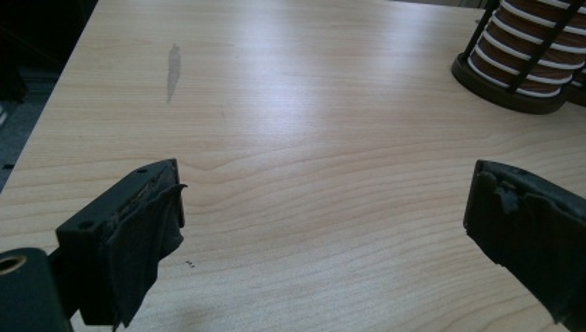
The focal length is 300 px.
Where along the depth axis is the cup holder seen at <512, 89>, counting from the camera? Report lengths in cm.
The cup holder seen at <512, 89> sits about 27.0cm away.
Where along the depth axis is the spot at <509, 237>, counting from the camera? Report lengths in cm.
The spot at <509, 237> sits about 7.8cm away.
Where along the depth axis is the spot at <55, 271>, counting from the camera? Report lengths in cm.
The spot at <55, 271> sits about 5.8cm away.
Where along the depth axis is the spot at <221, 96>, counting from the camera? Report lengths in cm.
The spot at <221, 96> sits about 22.2cm away.
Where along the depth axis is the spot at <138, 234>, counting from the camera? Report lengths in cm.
The spot at <138, 234> sits about 6.7cm away.
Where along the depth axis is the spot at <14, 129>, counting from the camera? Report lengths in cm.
The spot at <14, 129> sits about 107.0cm away.
